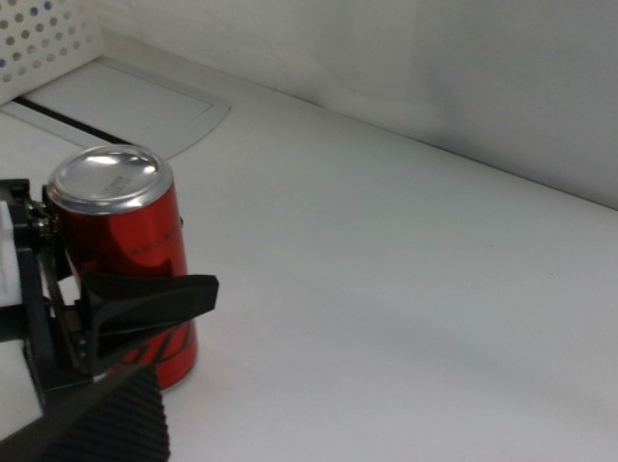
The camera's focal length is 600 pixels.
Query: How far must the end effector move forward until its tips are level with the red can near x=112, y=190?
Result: 6.9 inches
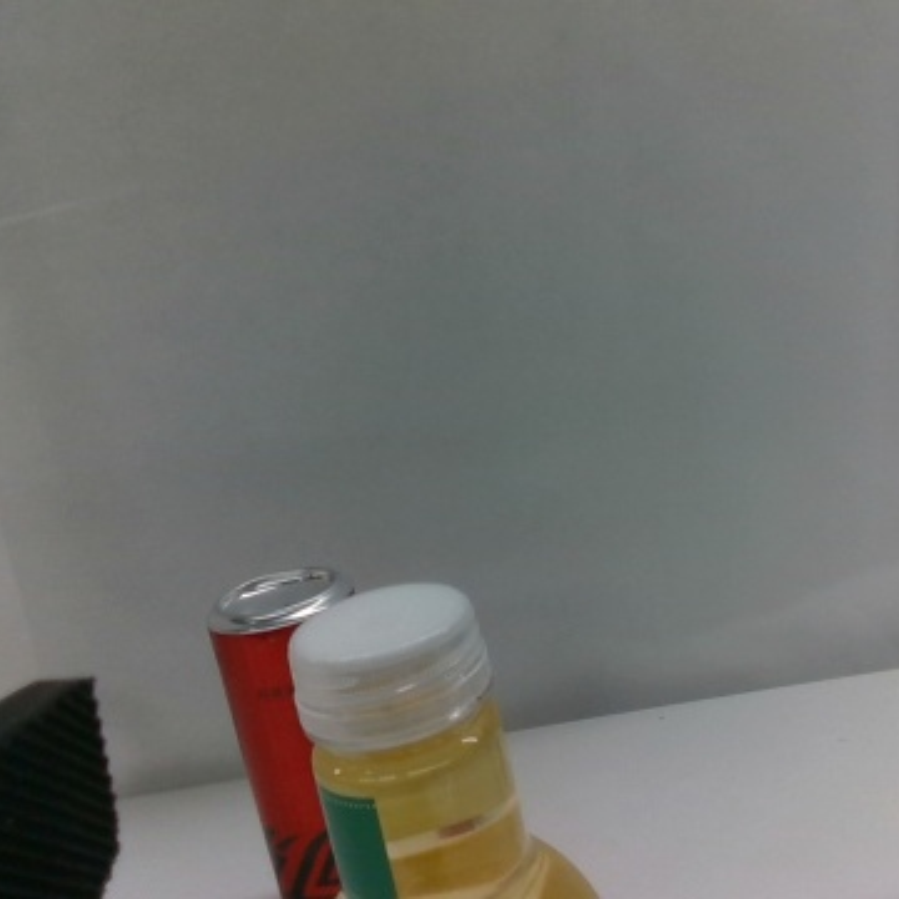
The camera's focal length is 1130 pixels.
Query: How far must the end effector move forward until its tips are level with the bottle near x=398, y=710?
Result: 3.5 inches
